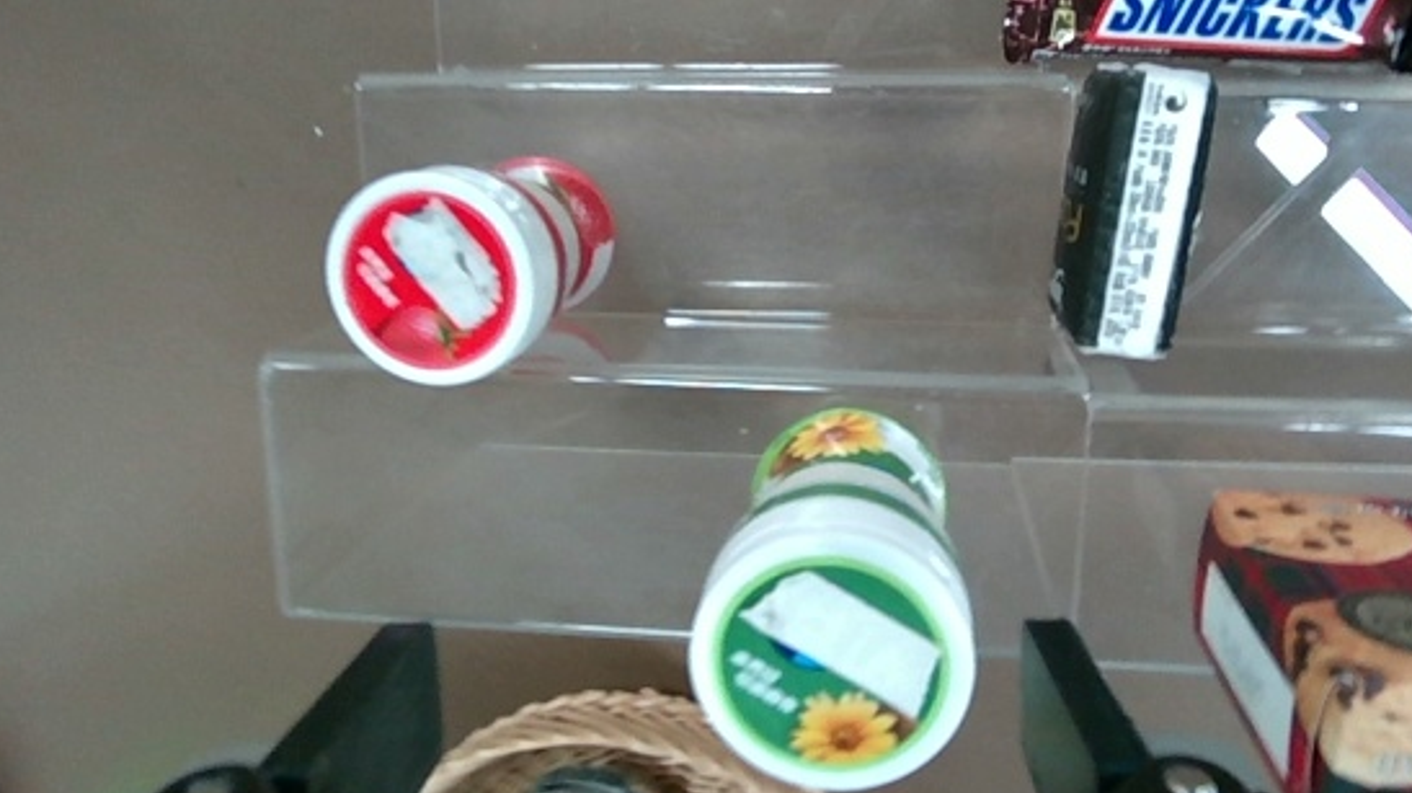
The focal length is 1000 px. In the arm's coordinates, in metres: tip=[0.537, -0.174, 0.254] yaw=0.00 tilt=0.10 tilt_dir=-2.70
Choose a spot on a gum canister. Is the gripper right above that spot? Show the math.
Gum canister: at (832, 628)
Where the gripper would land: (766, 527)
Error right in the image ≈ 0.013 m
Error up in the image ≈ -0.016 m
Image right, in the arm's axes = (cos(yaw), sin(yaw)) = (cos(0.00), sin(0.00)) = (1.000, 0.000)
Image up, in the arm's axes = (-sin(yaw), cos(yaw)) = (0.000, 1.000)
Move = error right × image right + error up × image up = 0.013 × (1.000, 0.000) + (-0.016) × (0.000, 1.000) = (0.013, -0.016) m
Goal = tip + move = (0.537, -0.174) + (0.013, -0.016) = (0.550, -0.190) m
Distance to move = √(0.013² + (-0.016)²) = 0.021 m
Lined up (within 0.02 m)? 0.021 ≥ 0.02, so no
